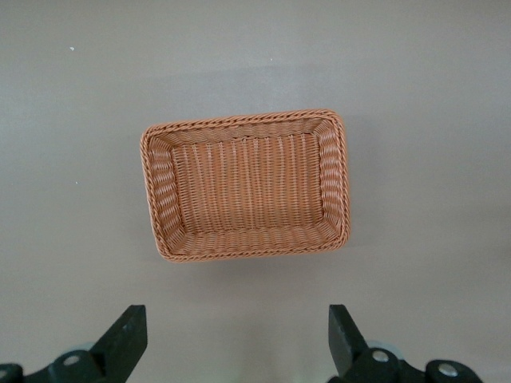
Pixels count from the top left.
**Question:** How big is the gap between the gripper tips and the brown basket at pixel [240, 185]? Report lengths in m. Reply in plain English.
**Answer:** Measured from the fingertips, the brown basket at pixel [240, 185] is 0.426 m away.

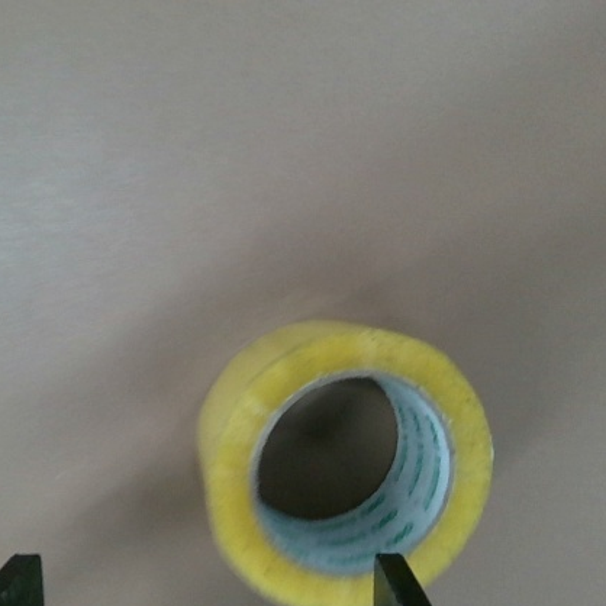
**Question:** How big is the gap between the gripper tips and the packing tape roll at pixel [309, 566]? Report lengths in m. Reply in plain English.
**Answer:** Measured from the fingertips, the packing tape roll at pixel [309, 566] is 0.050 m away.

